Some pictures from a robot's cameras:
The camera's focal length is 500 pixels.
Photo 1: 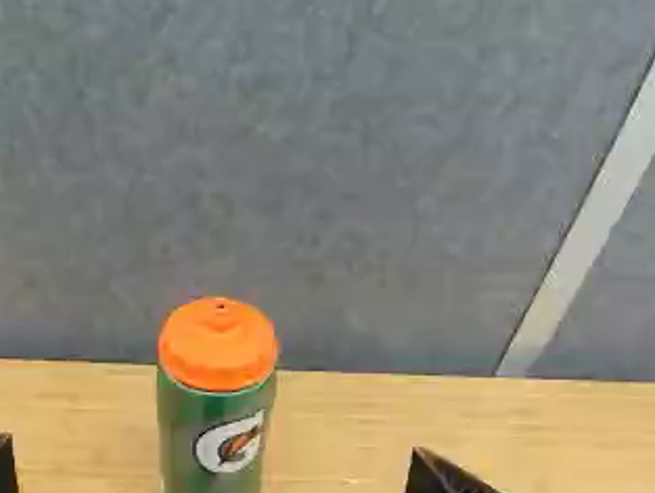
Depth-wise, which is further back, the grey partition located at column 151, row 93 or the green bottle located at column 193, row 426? the grey partition
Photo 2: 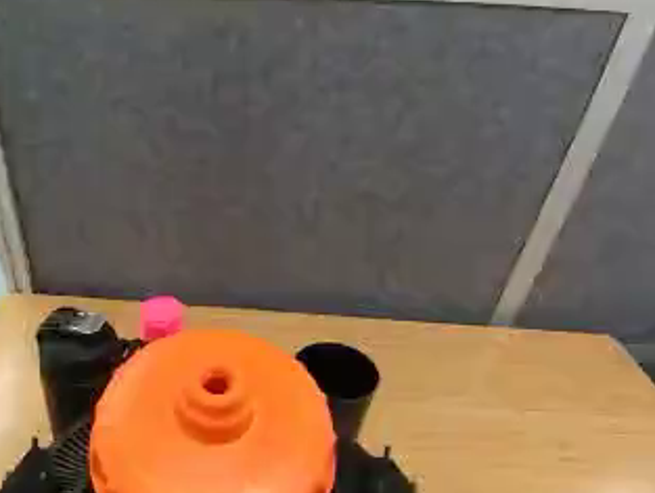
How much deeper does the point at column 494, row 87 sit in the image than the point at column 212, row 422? 66.1 cm
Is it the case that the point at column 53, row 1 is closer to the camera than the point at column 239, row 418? no
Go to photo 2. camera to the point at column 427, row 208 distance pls 84.2 cm
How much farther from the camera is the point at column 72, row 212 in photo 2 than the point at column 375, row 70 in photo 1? 30.5 cm
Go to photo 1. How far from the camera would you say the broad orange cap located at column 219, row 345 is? 26.4 cm
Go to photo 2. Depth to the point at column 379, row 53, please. 72.9 cm
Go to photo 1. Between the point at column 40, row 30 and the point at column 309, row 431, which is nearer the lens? the point at column 40, row 30
